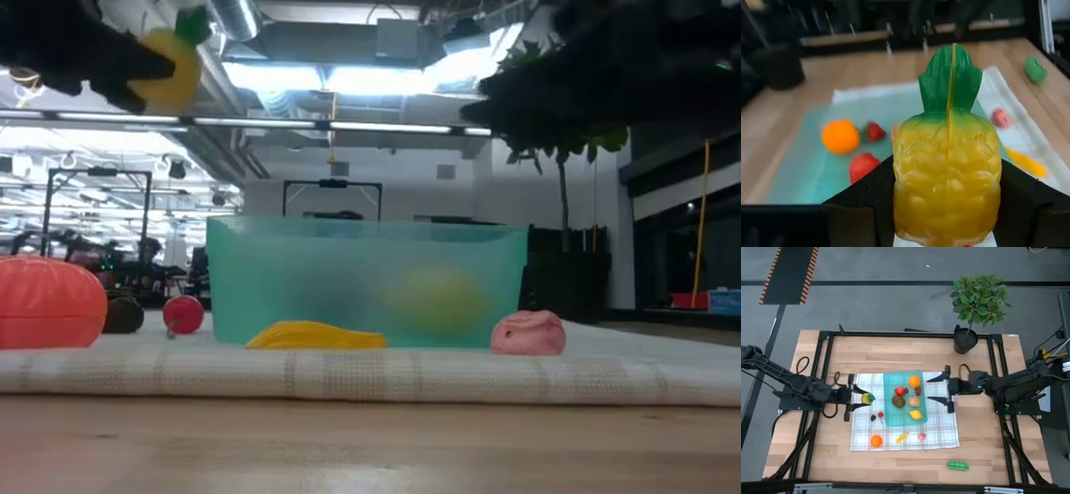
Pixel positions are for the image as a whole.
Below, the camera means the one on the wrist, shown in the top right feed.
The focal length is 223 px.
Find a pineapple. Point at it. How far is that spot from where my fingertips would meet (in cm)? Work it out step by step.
Where the fingertips would meet: pixel (942, 164), depth ≈ 11.0 cm
Pineapple: pixel (947, 172), depth ≈ 7.0 cm
Forward = object depth - fingertip depth = 7.0 - 11.0 = -4.0 cm
Right of the fingertips ≈ -0.2 cm
Down from the fingertips ≈ -0.4 cm
Total distance = sqrt(forward^2 + right^2 + down^2) = sqrt((-4.0)^2 + (-0.2)^2 + (-0.4)^2) = 4.0 cm
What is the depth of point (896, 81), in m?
0.521
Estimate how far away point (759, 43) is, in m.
0.514
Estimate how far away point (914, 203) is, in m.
0.073
